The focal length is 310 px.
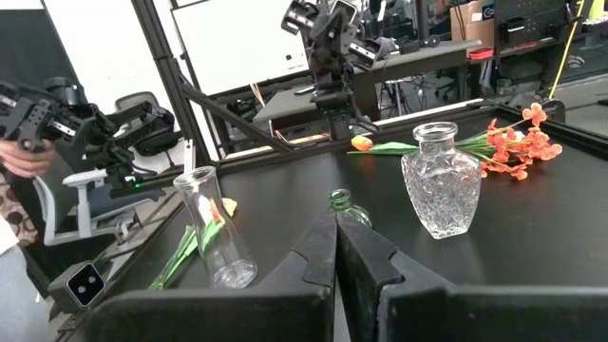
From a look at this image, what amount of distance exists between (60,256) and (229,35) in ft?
8.014

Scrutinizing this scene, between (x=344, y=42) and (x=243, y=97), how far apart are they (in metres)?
3.104

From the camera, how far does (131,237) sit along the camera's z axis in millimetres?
1995

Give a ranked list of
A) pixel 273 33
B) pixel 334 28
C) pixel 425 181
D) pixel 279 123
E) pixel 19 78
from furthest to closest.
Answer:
pixel 273 33, pixel 19 78, pixel 279 123, pixel 334 28, pixel 425 181

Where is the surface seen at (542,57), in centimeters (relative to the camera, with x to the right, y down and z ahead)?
(193.3, -94.5, 253.1)

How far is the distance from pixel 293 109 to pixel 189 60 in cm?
271.1

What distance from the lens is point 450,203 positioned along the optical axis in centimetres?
34.8

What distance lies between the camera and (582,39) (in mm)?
2373

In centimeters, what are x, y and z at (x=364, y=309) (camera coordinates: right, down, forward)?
(1.3, 3.2, 7.1)

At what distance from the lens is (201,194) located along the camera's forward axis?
32.1cm

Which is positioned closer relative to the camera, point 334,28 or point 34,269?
point 334,28

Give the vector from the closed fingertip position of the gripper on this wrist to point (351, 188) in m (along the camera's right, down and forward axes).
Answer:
(0.063, 0.012, 0.443)

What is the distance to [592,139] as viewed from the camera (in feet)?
1.542

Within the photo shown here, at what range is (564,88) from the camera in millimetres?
3170

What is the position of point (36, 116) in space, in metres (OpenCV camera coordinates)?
(-0.421, -0.085, 0.470)

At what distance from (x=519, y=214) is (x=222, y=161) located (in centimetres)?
68.6

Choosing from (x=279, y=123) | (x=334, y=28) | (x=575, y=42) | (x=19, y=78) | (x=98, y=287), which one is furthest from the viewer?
(x=575, y=42)

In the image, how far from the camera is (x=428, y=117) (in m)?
0.804

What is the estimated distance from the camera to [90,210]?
1894 mm

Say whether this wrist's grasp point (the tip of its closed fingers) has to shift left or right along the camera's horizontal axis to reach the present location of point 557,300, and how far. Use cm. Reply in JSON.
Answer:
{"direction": "right", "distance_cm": 1.8}

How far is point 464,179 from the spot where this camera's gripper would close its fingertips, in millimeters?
269

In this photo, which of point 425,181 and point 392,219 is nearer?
point 425,181

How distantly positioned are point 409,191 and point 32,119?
56.3 cm

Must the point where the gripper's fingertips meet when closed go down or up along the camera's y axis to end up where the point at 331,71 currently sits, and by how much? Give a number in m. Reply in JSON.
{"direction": "up", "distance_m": 0.233}

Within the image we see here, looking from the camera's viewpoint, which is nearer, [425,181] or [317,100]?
[425,181]

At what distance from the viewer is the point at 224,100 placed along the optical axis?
3.511 metres

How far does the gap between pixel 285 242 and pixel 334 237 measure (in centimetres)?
37.0
